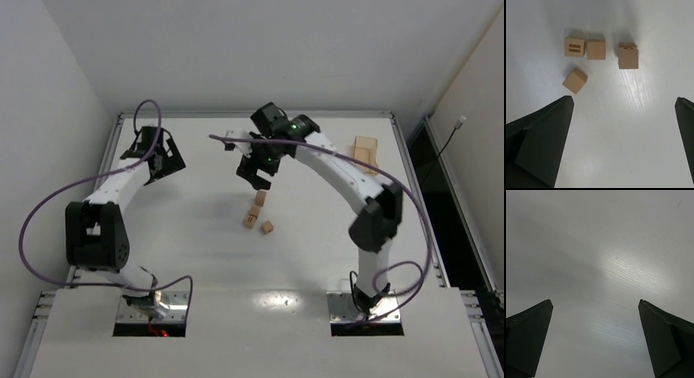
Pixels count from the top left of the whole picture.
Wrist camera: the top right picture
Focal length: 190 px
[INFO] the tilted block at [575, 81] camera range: 319mm.
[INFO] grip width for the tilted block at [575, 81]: 31mm.
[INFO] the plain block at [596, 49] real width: 31mm.
